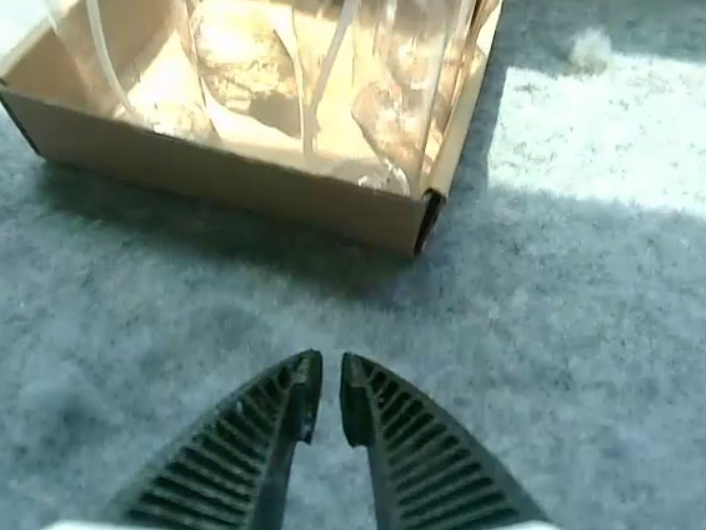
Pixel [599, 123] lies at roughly 24.4 cm from the camera.
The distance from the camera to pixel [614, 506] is 16.2 cm.
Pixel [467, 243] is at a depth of 20.7 cm.
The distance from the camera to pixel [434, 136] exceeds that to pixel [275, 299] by 4.2 cm.
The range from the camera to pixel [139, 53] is 25.1 cm.
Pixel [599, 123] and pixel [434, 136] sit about 7.5 cm from each other.
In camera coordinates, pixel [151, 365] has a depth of 17.8 cm.
